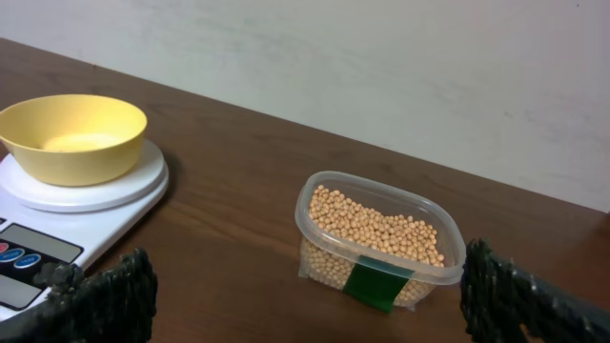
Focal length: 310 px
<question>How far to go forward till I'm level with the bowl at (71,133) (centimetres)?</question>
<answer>The bowl at (71,133): 24.3cm.</answer>
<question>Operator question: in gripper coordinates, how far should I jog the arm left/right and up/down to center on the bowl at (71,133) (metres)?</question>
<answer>It's 0.251m left and 0.031m down in the gripper's frame.</answer>
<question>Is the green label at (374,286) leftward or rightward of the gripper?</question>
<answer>Right, as far as I can tell.</answer>
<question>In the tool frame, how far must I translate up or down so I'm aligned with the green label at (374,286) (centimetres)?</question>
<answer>The gripper should go 13.8cm down.</answer>
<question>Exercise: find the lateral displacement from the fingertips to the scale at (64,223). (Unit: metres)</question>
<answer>It's 0.207m left.</answer>
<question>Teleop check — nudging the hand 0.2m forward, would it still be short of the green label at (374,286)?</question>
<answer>No.</answer>
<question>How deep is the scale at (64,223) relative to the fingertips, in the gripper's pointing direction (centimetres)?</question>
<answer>The scale at (64,223): 14.9cm.</answer>
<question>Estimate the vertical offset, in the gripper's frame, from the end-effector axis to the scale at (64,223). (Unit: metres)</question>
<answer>It's 0.082m down.</answer>
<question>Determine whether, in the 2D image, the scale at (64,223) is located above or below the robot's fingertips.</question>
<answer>The scale at (64,223) appears above the robot's fingertips in the 2D image.</answer>
